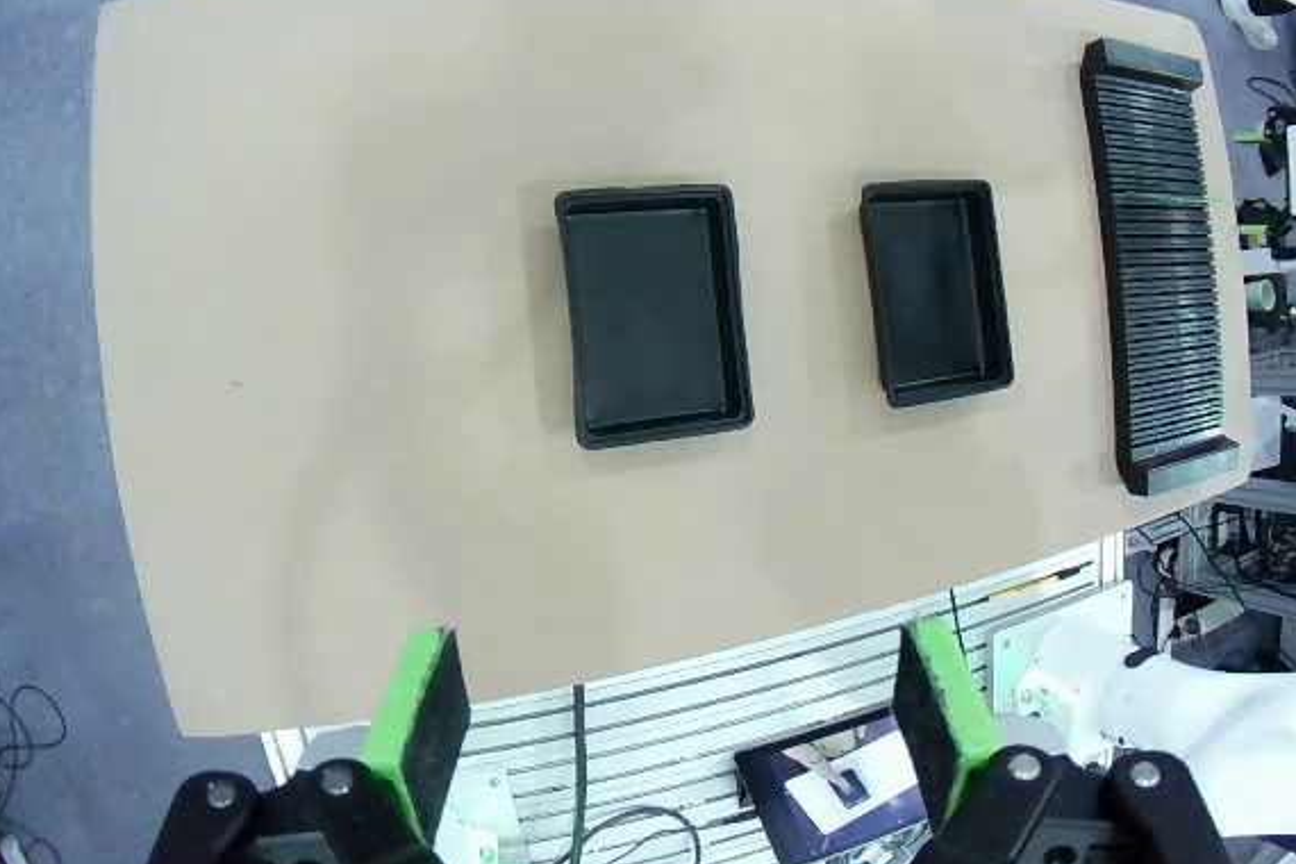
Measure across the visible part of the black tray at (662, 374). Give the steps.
Physical size ≈ 18.8 cm
Edge pixels: (643, 189), (665, 436)
Size in the image = sqrt((665 - 643)^2 + (436 - 189)^2) = 248 px
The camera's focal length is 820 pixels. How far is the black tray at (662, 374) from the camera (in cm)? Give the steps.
Distance from the camera = focal length * physical size / size in the image = 820 * 18.8 / 248 = 62.2 cm
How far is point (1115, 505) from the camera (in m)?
0.79
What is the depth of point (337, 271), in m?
0.56
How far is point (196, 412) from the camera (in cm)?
53.5
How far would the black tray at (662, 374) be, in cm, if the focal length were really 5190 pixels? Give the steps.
Distance from the camera = focal length * physical size / size in the image = 5190 * 18.8 / 248 = 393.4 cm
